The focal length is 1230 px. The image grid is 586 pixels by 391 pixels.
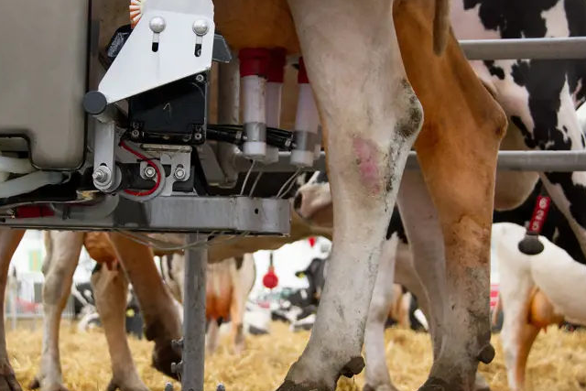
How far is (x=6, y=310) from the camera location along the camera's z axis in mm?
17448

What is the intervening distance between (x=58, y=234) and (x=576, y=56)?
3391mm

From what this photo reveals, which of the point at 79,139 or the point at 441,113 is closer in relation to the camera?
the point at 79,139

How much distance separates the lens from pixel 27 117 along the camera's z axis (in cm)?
248

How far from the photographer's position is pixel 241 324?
1362 cm

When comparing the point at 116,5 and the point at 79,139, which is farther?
the point at 116,5

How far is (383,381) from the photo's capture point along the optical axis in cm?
602

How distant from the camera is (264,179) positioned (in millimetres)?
6397

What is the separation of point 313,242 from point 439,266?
9.14m

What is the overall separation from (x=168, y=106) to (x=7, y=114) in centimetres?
34

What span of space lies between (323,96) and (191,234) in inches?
42.8

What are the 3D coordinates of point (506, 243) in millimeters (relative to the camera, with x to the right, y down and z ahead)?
(1670, 372, 9665)

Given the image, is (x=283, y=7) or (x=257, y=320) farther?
(x=257, y=320)

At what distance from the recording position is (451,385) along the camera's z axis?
3704 millimetres

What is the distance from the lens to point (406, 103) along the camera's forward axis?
3156 millimetres

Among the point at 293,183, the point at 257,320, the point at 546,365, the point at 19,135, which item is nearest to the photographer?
the point at 19,135

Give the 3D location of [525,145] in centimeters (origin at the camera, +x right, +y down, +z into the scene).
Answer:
(115, -25, 615)

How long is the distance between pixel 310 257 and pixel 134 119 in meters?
23.8

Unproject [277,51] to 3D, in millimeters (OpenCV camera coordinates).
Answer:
(-45, -431, 3701)

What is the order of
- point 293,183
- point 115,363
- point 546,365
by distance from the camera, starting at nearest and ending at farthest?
point 293,183, point 115,363, point 546,365

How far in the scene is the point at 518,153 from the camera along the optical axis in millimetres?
4561

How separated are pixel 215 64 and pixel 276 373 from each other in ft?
12.3

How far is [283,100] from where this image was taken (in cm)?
517
